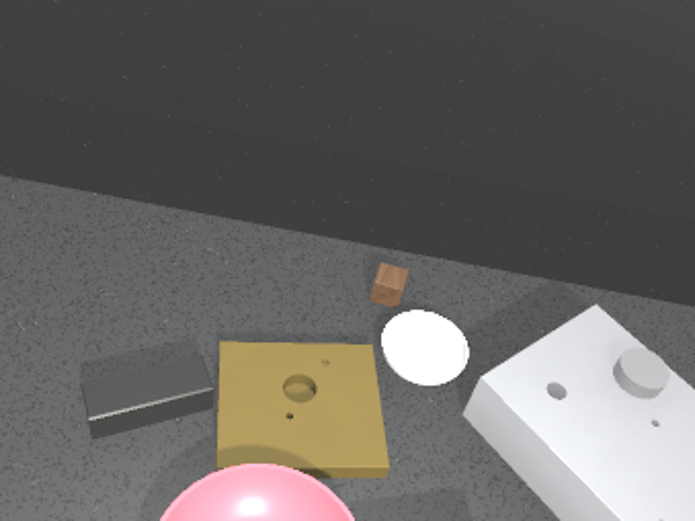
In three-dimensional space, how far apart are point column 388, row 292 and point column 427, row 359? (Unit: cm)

7

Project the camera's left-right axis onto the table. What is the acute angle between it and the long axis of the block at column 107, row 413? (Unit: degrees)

23

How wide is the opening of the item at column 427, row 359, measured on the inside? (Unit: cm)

7

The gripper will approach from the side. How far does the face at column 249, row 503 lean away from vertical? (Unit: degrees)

49

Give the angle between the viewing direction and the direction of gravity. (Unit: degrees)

45

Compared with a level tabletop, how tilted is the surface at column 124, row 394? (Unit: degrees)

0

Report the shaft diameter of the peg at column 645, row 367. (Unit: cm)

4

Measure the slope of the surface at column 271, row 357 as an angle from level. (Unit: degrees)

0

